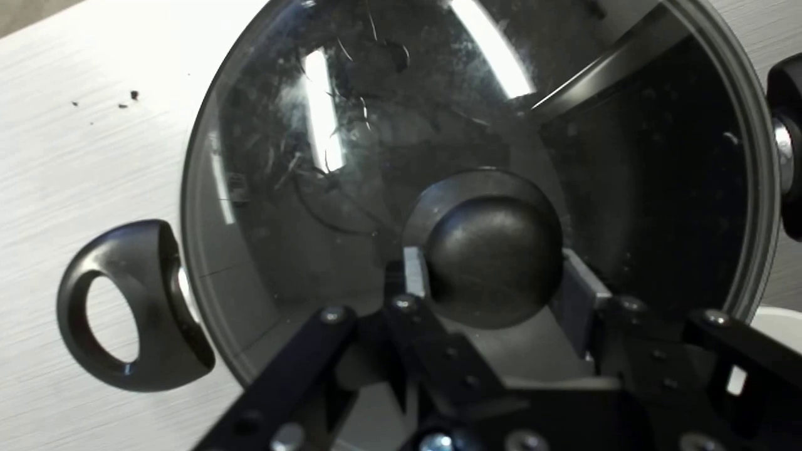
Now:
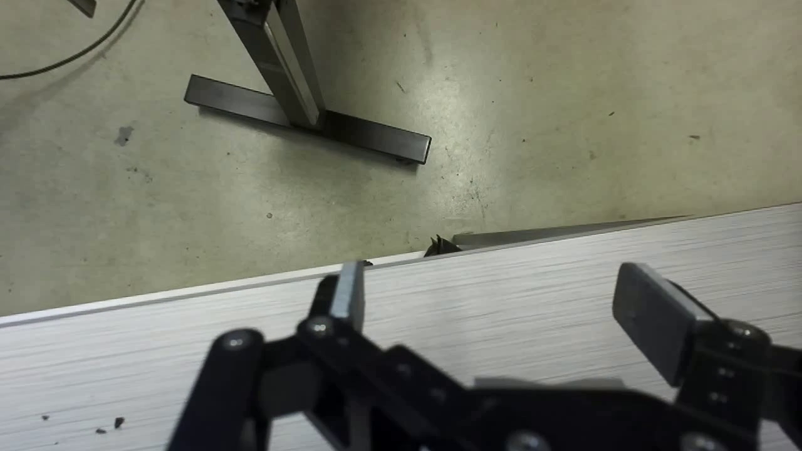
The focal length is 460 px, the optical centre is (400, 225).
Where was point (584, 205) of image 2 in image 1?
out of view
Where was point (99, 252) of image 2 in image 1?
hidden
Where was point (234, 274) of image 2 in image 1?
hidden
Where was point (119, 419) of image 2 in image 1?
[133, 92]
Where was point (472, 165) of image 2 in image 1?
out of view
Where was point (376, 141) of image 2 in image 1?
out of view
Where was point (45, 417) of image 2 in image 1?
[75, 103]
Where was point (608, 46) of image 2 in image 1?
out of view
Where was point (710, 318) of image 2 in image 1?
on the gripper
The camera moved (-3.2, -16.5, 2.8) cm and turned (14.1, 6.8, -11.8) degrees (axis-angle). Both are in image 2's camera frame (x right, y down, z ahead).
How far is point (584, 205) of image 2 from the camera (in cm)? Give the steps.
Same point in image 1: out of view, so can't triangulate
Estimated depth ≈ 124.6 cm
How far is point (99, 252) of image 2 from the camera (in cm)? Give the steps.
Same point in image 1: hidden, so can't triangulate
Estimated depth ≈ 118.2 cm
